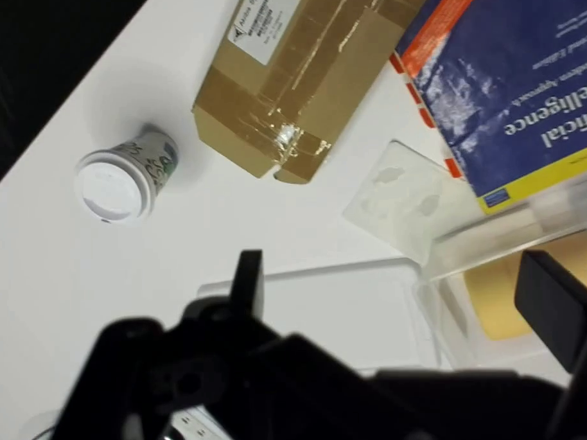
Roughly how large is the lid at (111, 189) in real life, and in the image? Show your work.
Physical size ≈ 8.5 cm
Opposite edges: (78, 166), (145, 214)
Size in pixels = √((145 - 78)² + (214 - 166)²) = 82 px
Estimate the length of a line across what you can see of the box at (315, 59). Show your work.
Physical size ≈ 15.7 cm
Opposite edges: (236, 8), (366, 91)
Size in pixels = √((366 - 236)² + (91 - 8)²) = 154 px
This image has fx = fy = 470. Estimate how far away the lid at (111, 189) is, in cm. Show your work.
Distance = focal length × physical size / size in pixels = 470 × 8.5 / 82 = 48.7 cm
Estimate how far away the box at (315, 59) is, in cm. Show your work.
Distance = focal length × physical size / size in pixels = 470 × 15.7 / 154 = 47.9 cm
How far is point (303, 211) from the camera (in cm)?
63.5
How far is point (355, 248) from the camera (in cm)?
64.7
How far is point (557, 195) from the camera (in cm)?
55.8
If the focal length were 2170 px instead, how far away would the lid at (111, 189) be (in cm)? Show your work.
Distance = focal length × physical size / size in pixels = 2170 × 8.5 / 82 = 224.9 cm
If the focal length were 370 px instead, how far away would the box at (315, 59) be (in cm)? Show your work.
Distance = focal length × physical size / size in pixels = 370 × 15.7 / 154 = 37.7 cm
